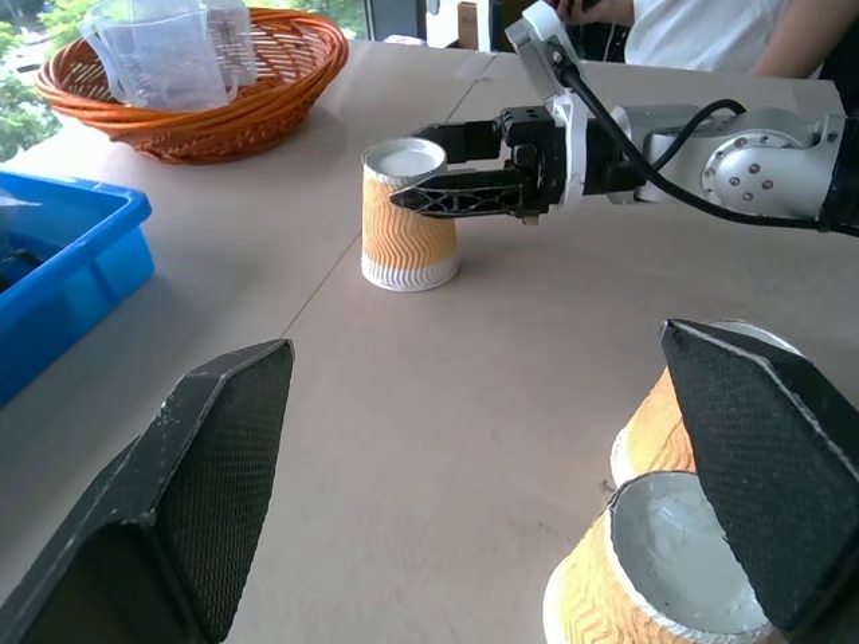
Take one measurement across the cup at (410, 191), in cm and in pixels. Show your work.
True size ≈ 10.0 cm
Opposite edges: (410, 138), (410, 290)
Size in the image = 290 − 138 = 152 px
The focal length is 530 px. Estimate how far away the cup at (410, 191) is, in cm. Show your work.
Depth = focal length × true size ÷ size in the image = 530 × 10.0 ÷ 152 = 34.9 cm
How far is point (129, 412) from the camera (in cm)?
29.8
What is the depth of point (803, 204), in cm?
28.1
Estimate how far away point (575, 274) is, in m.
0.37
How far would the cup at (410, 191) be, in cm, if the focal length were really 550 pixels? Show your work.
Depth = focal length × true size ÷ size in the image = 550 × 10.0 ÷ 152 = 36.2 cm
